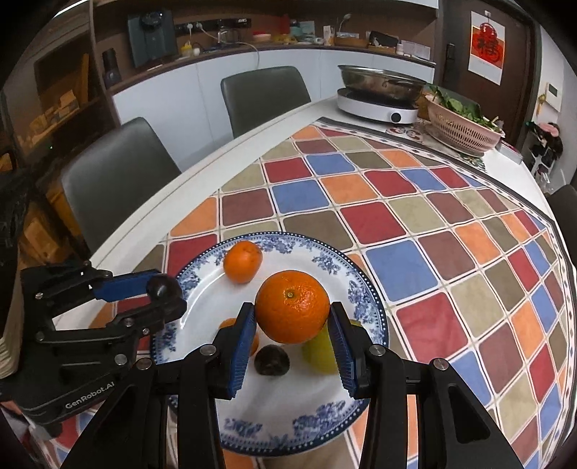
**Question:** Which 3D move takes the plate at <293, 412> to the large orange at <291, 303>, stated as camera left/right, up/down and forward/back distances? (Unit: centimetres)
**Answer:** 0.1 centimetres left, then 10.1 centimetres up, then 3.5 centimetres back.

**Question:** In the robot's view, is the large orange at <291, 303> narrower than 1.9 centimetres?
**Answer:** Nope.

